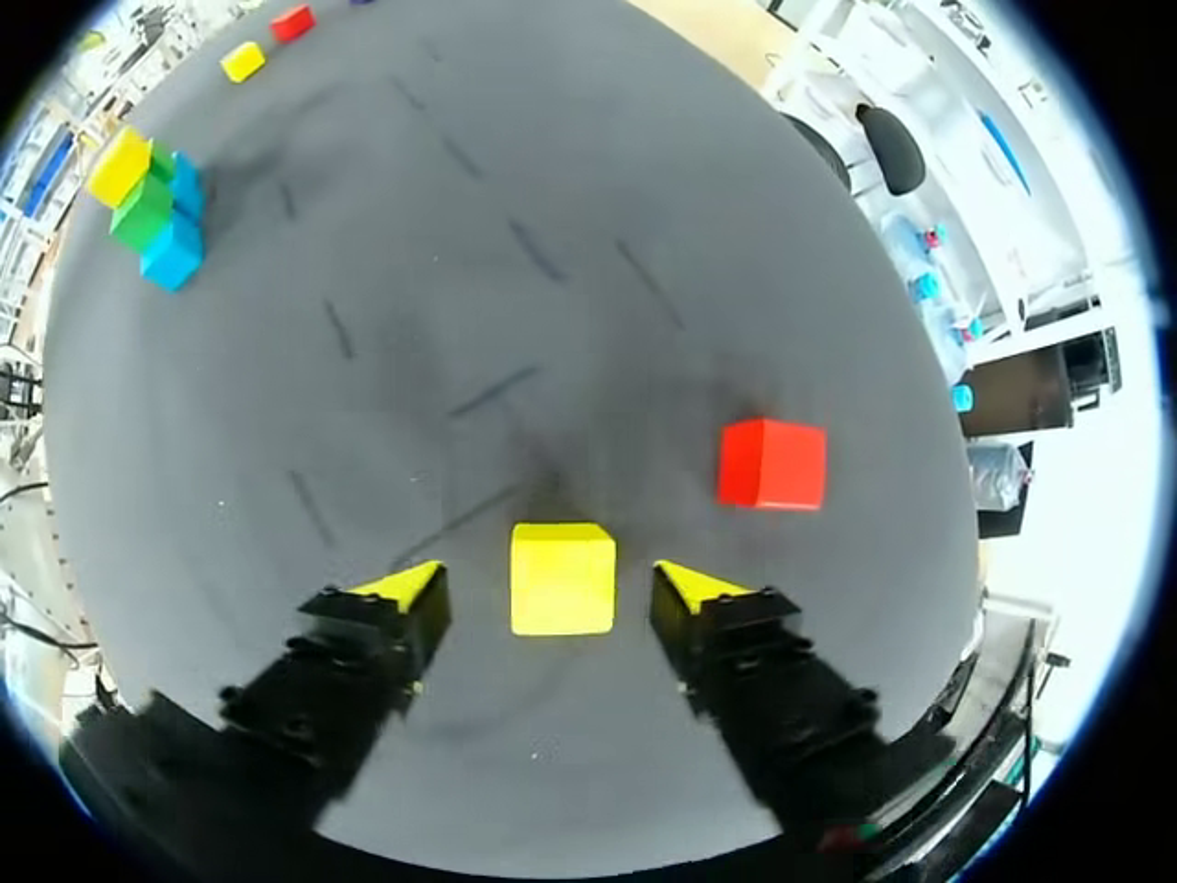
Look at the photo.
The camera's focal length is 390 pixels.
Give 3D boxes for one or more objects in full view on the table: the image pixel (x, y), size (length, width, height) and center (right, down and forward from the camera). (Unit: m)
red cube: [769, 464]; [0.035, 0.030, 0.029]; [0.068, 0.009, 0.136] m

